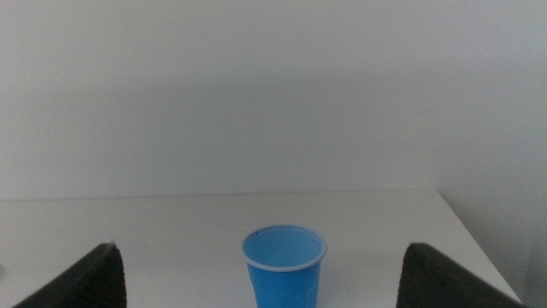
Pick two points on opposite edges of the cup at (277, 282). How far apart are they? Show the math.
Physical size ≈ 5.6 cm
Edge pixels: (253, 289), (319, 272)
Apparent size = √((319 − 253)² + (289 − 272)²) = 68 px
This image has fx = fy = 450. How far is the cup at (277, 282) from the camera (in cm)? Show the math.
Distance from the camera = focal length × physical size ÷ apparent size = 450 × 5.6 ÷ 68 = 37.1 cm
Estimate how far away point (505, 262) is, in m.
0.665
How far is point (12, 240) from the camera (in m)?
0.591
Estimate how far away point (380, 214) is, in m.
0.581
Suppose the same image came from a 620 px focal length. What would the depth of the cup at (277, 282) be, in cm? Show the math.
Distance from the camera = focal length × physical size ÷ apparent size = 620 × 5.6 ÷ 68 = 51.1 cm
